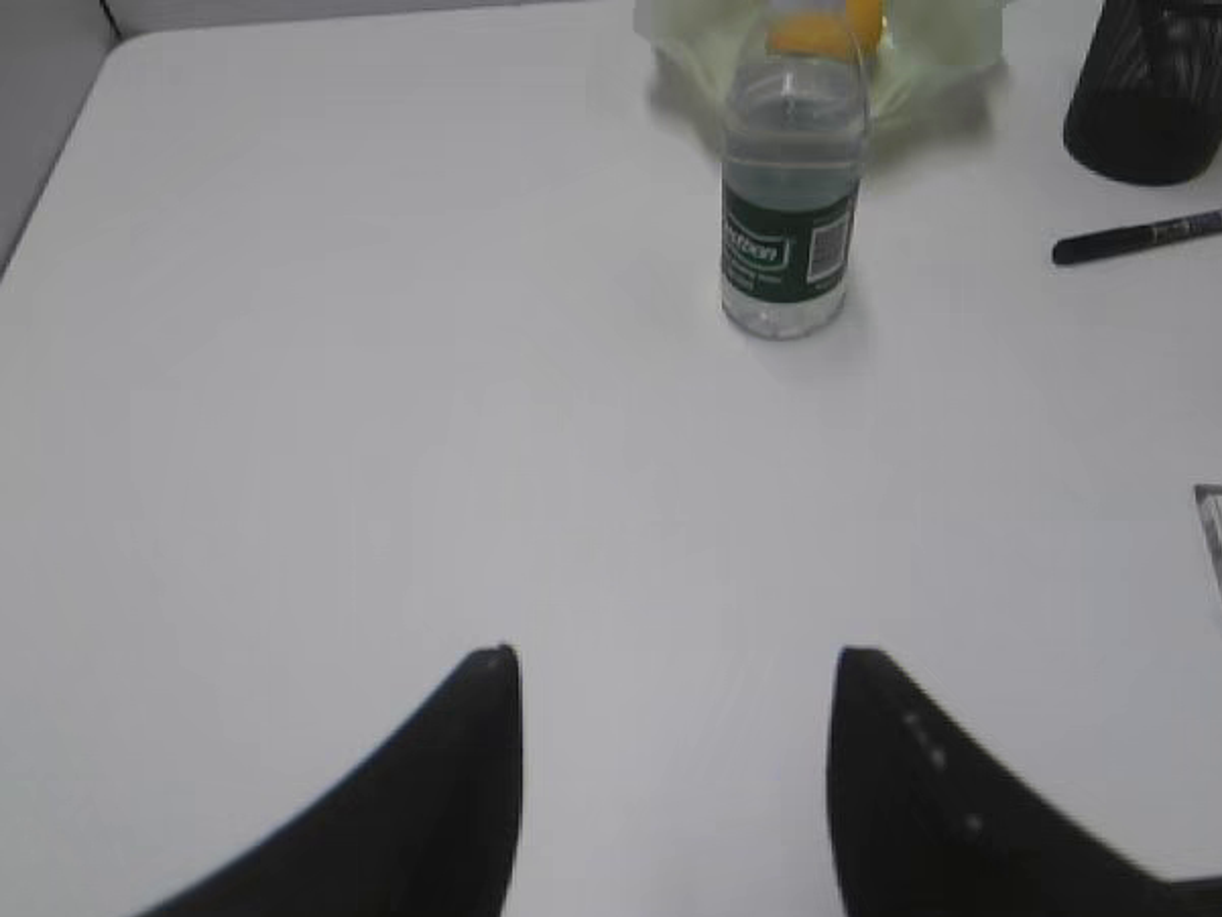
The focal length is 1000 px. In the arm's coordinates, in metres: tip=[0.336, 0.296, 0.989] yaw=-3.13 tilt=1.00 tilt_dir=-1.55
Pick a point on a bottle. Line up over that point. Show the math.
Bottle: at (798, 100)
Spot straight below the gripper: below the picture
Error right in the picture ≈ 0.049 m
Error up in the picture ≈ 0.288 m
Picture right, in the arm's axes = (cos(yaw), sin(yaw)) = (cos(-3.13), sin(-3.13)) = (-1.000, -0.012)
Picture up, in the arm's axes = (-sin(yaw), cos(yaw)) = (0.012, -1.000)
Move = error right × picture right + error up × picture up = 0.049 × (-1.000, -0.012) + 0.288 × (0.012, -1.000) = (-0.046, -0.289) m
Goal = tip + move = (0.336, 0.296) + (-0.046, -0.289) = (0.290, 0.007) m
Distance to move = √((-0.046)² + (-0.289)²) = 0.293 m
Lined up already (within 0.02 m)? 0.293 ≥ 0.02, so no
